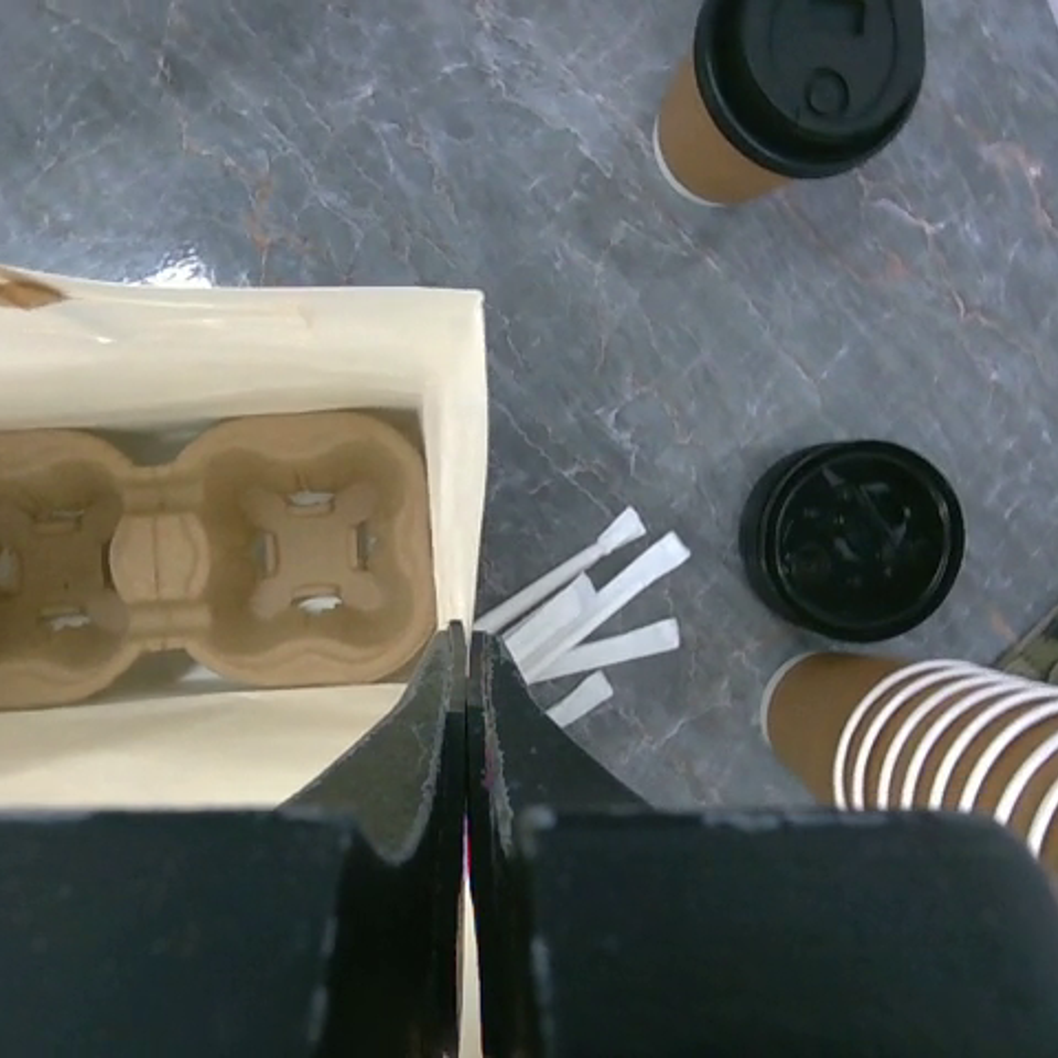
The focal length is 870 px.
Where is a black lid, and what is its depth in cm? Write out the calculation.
Position in the image: (810, 82)
Opposite edges: (699, 89), (918, 89)
Apparent size = 918 - 699 = 219 px
Physical size: about 8.1 cm
Distance = focal length * physical size / apparent size = 870 * 8.1 / 219 = 32.2 cm
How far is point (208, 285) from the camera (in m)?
0.376
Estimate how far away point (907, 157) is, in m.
0.423
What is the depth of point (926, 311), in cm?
42.9
